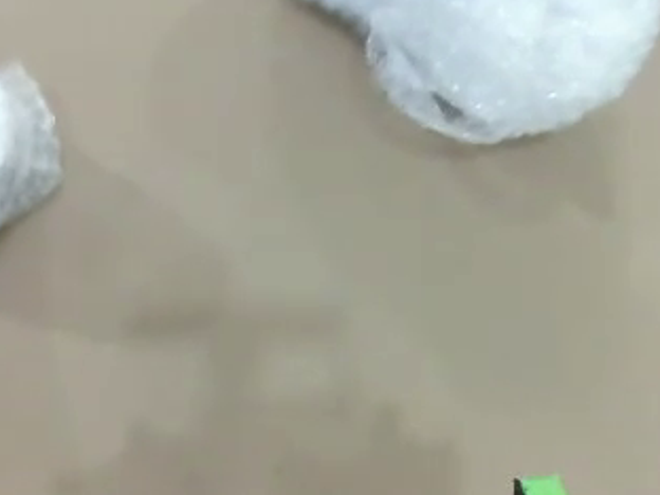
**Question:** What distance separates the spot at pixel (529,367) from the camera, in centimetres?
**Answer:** 31.0

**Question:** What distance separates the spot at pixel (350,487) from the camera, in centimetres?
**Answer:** 29.5

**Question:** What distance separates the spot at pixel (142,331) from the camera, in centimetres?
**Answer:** 29.7

